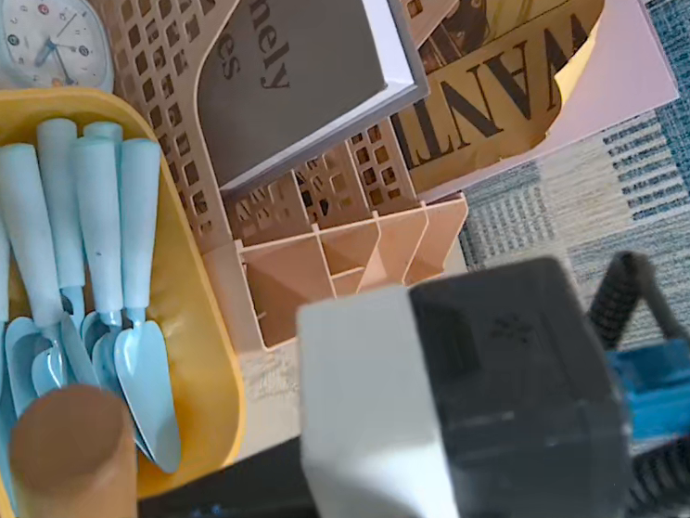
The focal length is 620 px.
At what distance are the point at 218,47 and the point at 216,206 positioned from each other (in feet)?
0.37

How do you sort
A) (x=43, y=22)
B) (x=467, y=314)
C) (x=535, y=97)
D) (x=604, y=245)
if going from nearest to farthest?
(x=467, y=314) → (x=43, y=22) → (x=535, y=97) → (x=604, y=245)

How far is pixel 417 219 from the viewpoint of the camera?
22.15 inches

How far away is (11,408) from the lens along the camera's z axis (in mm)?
332

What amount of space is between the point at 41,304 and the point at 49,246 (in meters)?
0.03

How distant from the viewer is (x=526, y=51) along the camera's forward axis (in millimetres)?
501

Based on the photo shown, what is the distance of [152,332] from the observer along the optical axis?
396mm

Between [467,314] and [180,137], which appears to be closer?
[467,314]

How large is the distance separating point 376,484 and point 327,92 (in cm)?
31.0

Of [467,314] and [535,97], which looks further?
[535,97]

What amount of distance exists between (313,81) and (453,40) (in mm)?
202

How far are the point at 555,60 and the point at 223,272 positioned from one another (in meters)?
0.30

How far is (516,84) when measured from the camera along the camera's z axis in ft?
1.66

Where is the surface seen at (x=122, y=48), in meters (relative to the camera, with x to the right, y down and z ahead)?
(-0.169, -0.149, 0.444)

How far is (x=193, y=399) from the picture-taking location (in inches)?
16.48

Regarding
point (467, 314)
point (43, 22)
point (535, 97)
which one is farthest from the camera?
point (535, 97)

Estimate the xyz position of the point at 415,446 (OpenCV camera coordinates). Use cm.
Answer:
(0.9, 2.4, 9.3)

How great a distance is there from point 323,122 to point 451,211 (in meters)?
0.25

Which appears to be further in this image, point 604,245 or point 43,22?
point 604,245

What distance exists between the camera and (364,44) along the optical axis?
35.8cm

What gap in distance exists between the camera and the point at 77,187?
359mm

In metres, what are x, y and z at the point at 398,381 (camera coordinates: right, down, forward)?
(0.007, 0.017, 0.099)

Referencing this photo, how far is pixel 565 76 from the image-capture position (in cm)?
45.4
